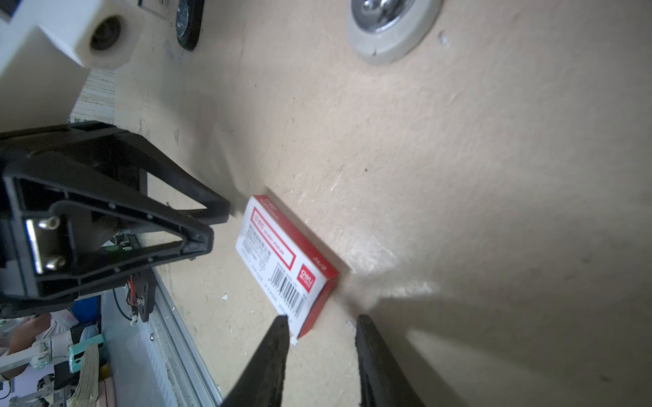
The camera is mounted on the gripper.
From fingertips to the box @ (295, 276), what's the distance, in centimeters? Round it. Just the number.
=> 3
